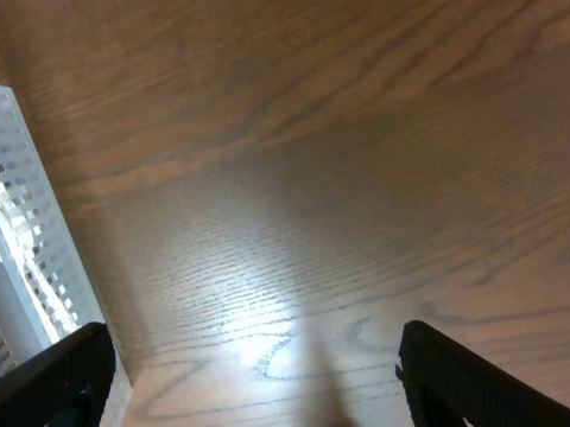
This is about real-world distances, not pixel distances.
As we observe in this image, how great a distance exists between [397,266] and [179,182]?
0.676ft

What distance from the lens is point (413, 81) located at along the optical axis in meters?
0.309

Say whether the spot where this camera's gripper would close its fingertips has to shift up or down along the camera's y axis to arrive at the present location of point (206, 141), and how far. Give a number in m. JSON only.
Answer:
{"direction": "up", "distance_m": 0.095}

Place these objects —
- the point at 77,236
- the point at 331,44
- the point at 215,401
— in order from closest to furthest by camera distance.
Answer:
the point at 331,44, the point at 77,236, the point at 215,401

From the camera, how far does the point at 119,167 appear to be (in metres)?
0.324

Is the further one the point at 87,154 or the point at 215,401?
the point at 215,401

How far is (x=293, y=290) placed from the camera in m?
0.359

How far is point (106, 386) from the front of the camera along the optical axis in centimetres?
9.0

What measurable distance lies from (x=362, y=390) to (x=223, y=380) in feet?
0.457

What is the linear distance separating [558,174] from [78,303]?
42.2 centimetres

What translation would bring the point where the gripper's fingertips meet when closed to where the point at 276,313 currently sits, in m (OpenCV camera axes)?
(0.000, 0.061, 0.272)

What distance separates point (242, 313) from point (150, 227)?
0.392 feet

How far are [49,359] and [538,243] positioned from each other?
0.383 m

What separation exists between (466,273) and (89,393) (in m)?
0.342

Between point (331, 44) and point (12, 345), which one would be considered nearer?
point (331, 44)

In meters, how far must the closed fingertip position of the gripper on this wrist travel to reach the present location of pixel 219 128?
0.249

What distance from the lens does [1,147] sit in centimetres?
27.4

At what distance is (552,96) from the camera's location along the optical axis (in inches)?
12.39

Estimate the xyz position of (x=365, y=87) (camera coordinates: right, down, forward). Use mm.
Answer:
(62, -100, 310)

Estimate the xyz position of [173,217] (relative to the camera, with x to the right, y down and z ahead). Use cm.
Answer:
(-10.0, 0.4, 33.8)

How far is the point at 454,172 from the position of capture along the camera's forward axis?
0.330 metres

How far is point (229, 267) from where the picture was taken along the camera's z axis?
0.352 meters

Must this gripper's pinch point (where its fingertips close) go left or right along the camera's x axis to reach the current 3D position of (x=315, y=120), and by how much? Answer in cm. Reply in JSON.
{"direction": "right", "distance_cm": 3.3}

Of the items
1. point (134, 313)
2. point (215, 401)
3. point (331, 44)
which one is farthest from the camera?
point (215, 401)

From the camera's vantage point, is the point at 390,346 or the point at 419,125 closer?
the point at 419,125

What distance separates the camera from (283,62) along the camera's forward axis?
0.303 m

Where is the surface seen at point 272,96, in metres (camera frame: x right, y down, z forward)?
(-0.011, -0.094, 0.310)
